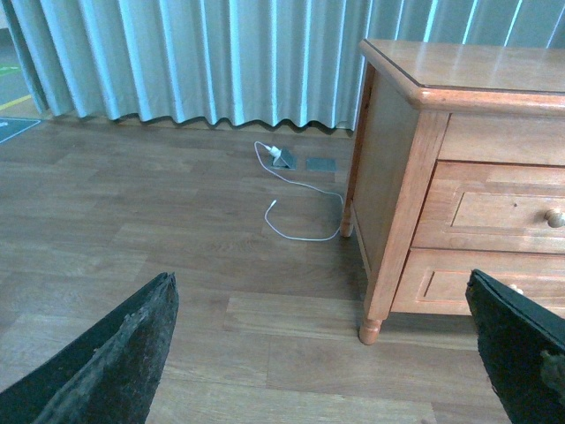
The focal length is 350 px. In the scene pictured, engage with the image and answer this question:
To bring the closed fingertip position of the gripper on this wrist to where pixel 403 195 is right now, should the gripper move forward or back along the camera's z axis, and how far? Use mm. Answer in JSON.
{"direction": "forward", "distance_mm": 391}

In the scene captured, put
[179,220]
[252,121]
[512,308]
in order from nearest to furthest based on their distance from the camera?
[512,308] → [179,220] → [252,121]

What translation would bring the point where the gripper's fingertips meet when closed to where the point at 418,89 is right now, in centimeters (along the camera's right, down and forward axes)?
(14.9, -17.0, 30.5)

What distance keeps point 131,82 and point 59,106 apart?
1.290 ft

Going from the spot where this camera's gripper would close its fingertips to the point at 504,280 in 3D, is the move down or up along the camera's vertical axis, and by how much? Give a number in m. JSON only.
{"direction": "down", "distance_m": 0.084}

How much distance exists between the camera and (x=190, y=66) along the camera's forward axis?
154.8 cm

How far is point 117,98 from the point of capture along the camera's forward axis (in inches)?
65.23

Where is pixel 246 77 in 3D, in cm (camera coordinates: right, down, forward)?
(-16.0, -63.0, 158.2)

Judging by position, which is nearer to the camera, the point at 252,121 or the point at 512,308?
the point at 512,308

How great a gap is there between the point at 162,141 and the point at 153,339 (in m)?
1.59

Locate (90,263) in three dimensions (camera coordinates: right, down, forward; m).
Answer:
(-0.492, 0.119, 0.897)

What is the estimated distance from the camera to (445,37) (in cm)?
142.9

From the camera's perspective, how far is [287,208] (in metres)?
1.14

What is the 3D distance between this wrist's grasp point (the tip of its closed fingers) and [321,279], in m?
0.79

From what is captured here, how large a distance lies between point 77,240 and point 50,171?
49.1 centimetres

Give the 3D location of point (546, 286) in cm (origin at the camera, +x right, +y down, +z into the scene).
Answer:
(44.5, 11.7, 58.7)

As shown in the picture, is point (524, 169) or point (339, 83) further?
point (339, 83)

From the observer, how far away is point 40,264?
887 millimetres

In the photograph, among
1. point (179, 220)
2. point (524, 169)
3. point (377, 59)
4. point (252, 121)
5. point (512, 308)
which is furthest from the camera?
point (252, 121)

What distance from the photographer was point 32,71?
5.195 feet

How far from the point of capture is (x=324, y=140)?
163.5 centimetres

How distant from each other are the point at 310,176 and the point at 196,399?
0.90 m

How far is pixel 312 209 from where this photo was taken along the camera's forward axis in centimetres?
113.8

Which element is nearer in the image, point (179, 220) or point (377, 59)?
point (377, 59)

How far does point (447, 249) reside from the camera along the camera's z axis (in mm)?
548

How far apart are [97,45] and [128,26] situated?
17.1 cm
